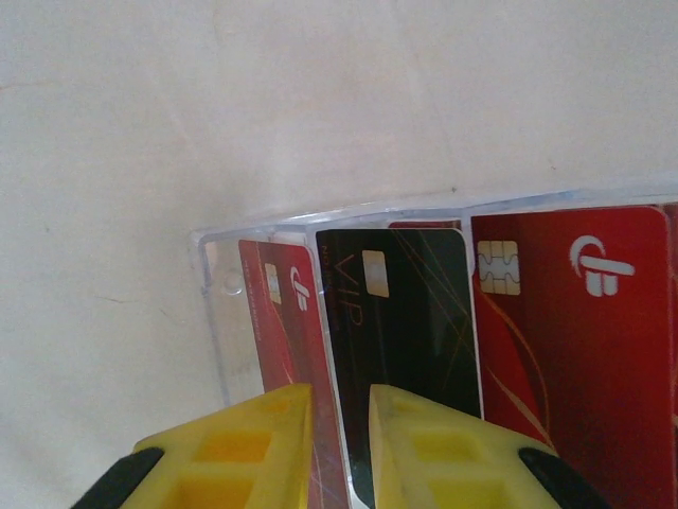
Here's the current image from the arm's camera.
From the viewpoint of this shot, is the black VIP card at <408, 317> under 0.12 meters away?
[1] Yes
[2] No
1
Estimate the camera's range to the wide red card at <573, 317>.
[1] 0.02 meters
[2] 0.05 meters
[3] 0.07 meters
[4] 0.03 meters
3
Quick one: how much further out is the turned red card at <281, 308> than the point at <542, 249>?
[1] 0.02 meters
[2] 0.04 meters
2
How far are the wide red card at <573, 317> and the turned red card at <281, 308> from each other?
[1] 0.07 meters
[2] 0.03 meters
1
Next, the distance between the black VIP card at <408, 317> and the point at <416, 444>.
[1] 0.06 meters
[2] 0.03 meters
2
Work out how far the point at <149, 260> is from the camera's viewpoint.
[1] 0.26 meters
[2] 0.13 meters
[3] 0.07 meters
2
